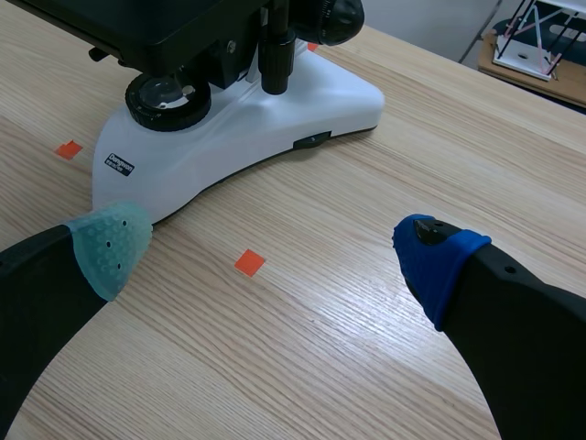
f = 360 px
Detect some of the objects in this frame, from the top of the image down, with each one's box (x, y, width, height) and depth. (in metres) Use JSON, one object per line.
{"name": "orange tape square", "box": [55, 140, 27, 20], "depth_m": 0.344}
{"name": "orange tape square", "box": [234, 249, 31, 29], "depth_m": 0.302}

